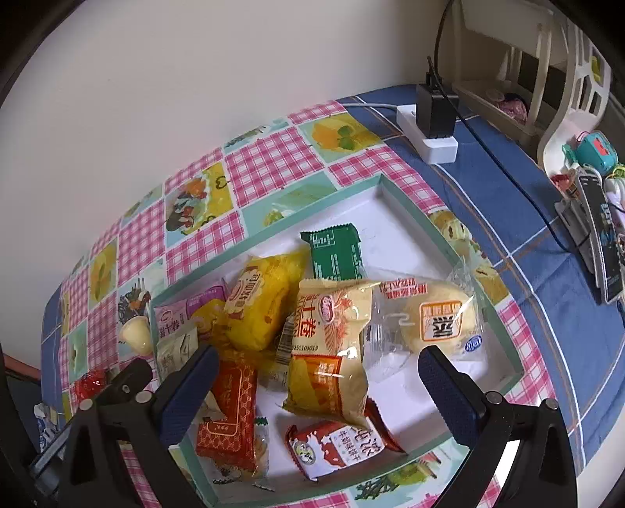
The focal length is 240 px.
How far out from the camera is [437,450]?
137 mm

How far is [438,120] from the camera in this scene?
0.677 ft

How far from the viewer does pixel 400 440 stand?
0.147 meters

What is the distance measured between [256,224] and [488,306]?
0.247 meters

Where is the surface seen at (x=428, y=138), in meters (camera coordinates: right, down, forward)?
(0.136, -0.167, 0.237)

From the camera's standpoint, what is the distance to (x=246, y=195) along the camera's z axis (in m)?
0.289

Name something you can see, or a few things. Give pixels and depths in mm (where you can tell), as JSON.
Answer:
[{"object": "black adapter", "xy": [434, 120], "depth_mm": 208}, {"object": "teal-rimmed white box", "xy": [405, 207], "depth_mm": 213}, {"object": "cream rack", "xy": [547, 78]}, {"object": "clear-wrapped bun", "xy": [434, 317]}, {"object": "cream jelly cup", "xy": [137, 334], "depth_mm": 211}, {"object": "stand", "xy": [602, 241]}]

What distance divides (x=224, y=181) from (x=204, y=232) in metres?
0.087

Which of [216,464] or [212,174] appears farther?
[212,174]

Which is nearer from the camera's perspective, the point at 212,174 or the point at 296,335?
the point at 296,335

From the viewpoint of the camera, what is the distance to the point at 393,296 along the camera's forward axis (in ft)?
0.486

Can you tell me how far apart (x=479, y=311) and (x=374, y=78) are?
44.4 cm

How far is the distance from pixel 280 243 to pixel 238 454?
19.5 cm

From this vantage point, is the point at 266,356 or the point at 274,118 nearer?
the point at 266,356

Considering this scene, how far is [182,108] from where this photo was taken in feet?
0.878

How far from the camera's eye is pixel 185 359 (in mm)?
163

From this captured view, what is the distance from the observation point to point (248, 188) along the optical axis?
11.57 inches

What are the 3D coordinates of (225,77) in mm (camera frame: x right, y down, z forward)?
(-141, -305, 258)
